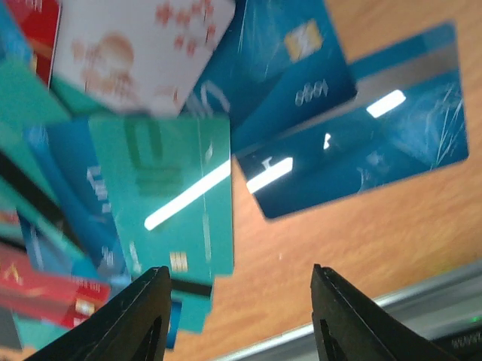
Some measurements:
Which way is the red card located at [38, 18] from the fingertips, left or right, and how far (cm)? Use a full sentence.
Measured left/right from the fingertips, the red card located at [38, 18] sits 6.8 cm to the left.
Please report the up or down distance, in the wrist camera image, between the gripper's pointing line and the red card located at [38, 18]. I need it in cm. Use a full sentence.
To bring the jaws onto the red card located at [38, 18] vertically in the wrist view, the gripper should travel 7.8 cm up.
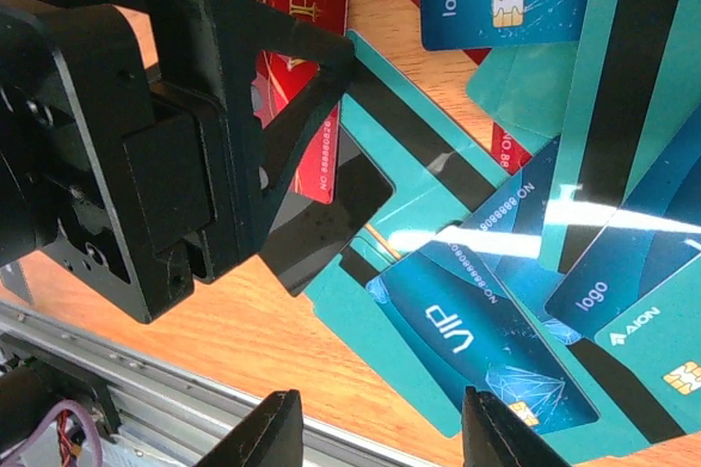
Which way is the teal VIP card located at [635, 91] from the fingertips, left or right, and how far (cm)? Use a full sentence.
Measured left/right from the fingertips, the teal VIP card located at [635, 91] sits 6.3 cm to the right.
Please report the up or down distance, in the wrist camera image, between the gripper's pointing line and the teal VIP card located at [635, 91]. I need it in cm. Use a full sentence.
To bring the jaws onto the teal VIP card located at [635, 91] vertically in the wrist view, the gripper should travel 5.7 cm up.
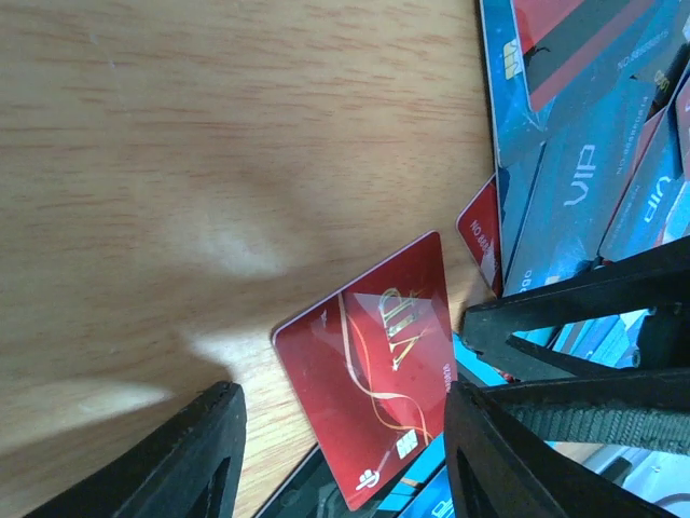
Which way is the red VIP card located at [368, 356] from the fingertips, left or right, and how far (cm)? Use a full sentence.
Measured left/right from the fingertips, the red VIP card located at [368, 356] sits 0.6 cm to the right.
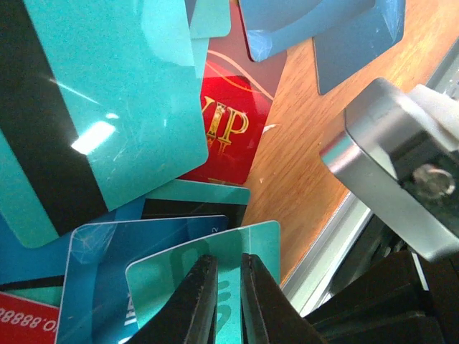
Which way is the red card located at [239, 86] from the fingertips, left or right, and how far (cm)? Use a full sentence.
Measured left/right from the fingertips, the red card located at [239, 86] sits 0.3 cm to the right.
